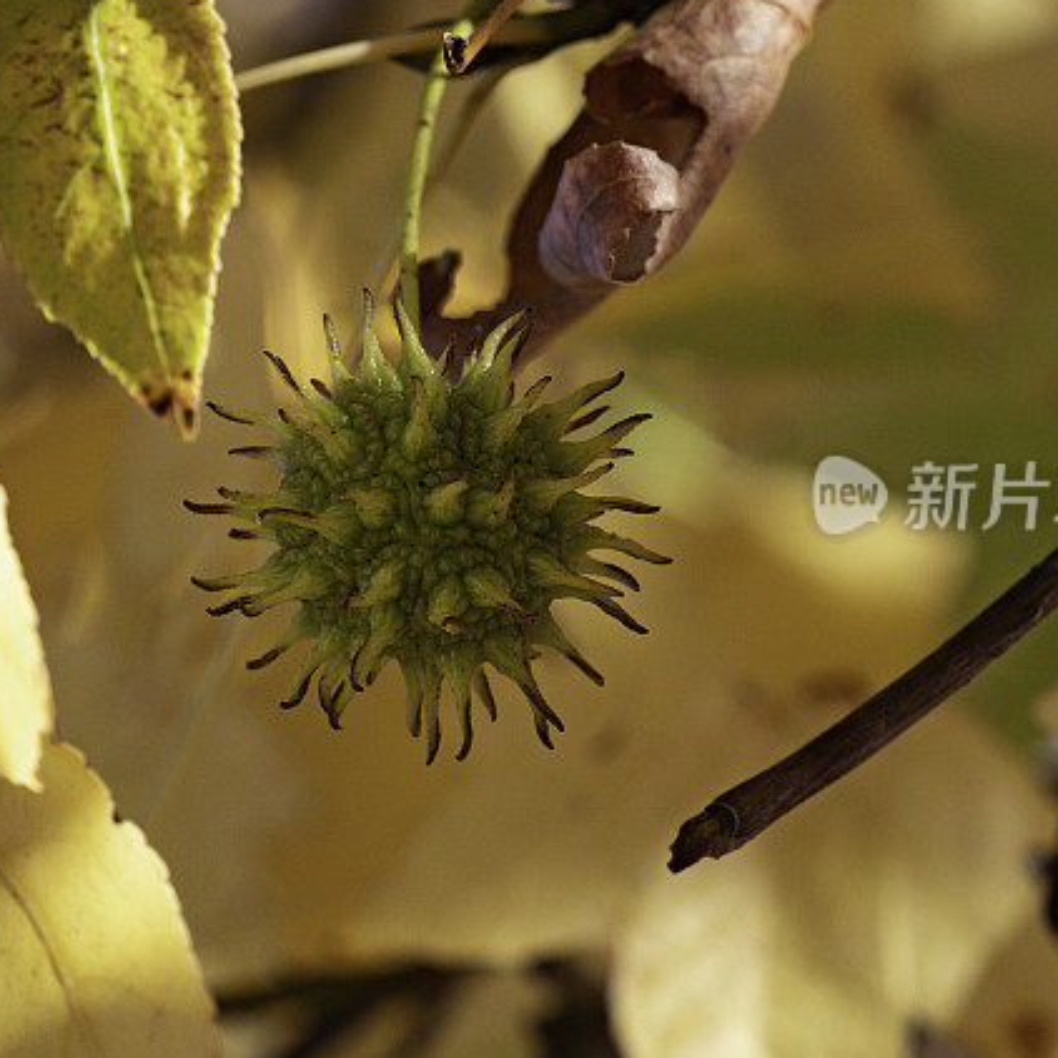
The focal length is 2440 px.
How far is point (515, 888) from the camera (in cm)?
24.9
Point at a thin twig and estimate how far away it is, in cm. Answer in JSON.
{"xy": [422, 169], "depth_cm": 18.1}
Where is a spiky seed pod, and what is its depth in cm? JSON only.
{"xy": [432, 527], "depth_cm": 17.2}
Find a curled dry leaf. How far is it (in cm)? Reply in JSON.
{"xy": [685, 91], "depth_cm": 17.5}
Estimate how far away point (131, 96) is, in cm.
16.6
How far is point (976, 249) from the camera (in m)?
0.275
